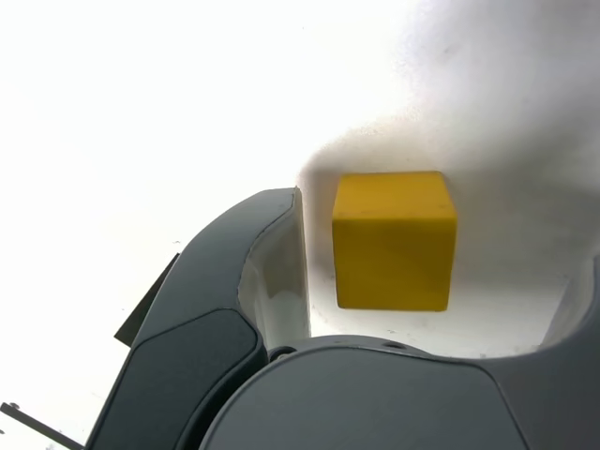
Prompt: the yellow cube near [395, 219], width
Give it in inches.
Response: around 1.6 in

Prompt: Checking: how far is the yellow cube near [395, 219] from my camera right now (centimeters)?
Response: around 12.0 cm

